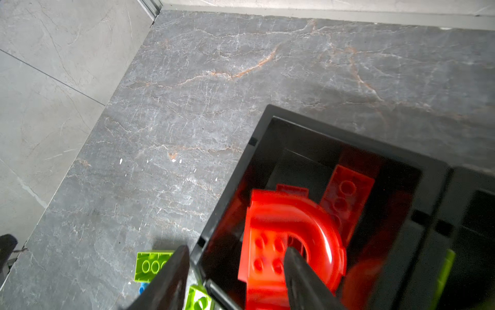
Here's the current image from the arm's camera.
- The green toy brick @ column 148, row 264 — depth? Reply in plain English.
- From where the picture was taken, the green toy brick @ column 148, row 264 is about 23.0 cm away.
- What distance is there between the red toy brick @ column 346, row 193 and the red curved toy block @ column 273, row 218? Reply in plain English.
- The red toy brick @ column 346, row 193 and the red curved toy block @ column 273, row 218 sit about 7.4 cm from each other.
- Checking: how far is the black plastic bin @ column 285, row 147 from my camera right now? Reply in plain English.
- The black plastic bin @ column 285, row 147 sits 20.7 cm from the camera.
